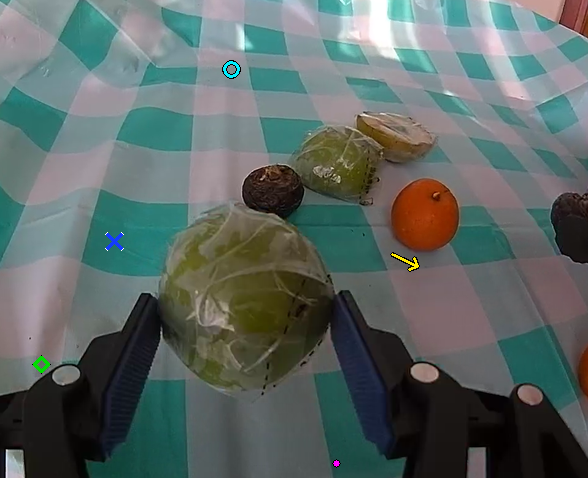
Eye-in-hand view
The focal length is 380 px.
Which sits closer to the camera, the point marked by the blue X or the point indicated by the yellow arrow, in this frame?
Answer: the point marked by the blue X
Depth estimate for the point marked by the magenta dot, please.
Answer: 13.6 centimetres
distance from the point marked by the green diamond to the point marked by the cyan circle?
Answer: 34.8 centimetres
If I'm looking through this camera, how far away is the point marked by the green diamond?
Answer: 12.4 centimetres
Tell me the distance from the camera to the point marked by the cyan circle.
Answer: 37.6 centimetres
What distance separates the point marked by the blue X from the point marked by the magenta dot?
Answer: 15.6 centimetres
